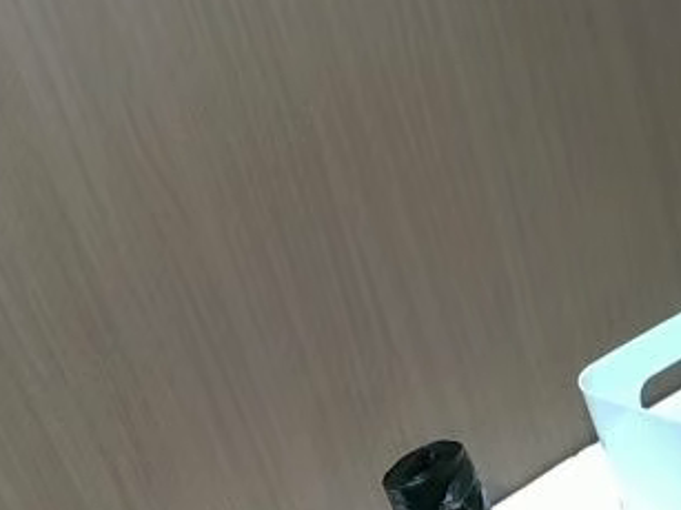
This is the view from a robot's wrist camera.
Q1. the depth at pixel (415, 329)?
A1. 61 cm

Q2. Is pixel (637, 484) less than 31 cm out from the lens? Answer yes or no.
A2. No

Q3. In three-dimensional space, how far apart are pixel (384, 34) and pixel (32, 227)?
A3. 26 cm

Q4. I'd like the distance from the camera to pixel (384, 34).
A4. 59 cm

